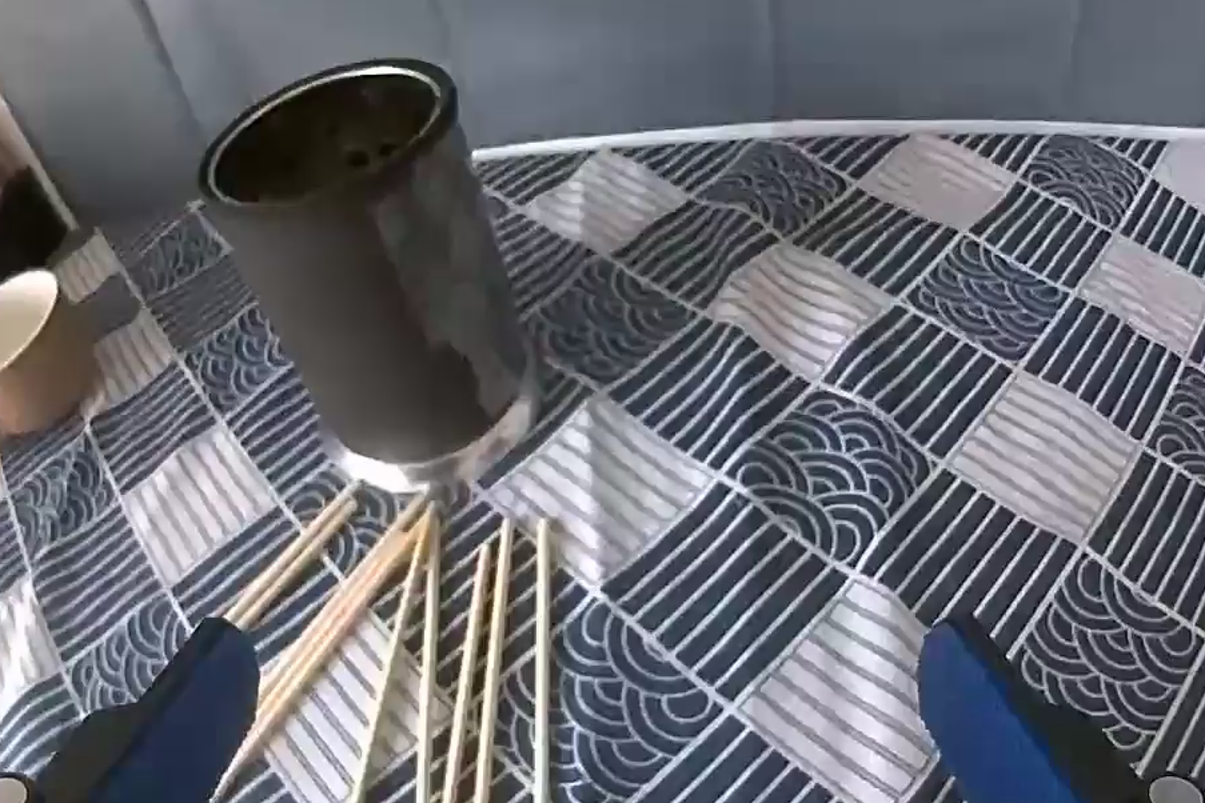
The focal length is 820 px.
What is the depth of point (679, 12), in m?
0.456
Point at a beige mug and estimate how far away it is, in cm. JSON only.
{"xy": [19, 359], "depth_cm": 40.3}
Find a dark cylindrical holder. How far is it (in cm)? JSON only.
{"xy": [346, 196], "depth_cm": 26.8}
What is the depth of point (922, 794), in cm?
25.2
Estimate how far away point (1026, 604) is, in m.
0.290
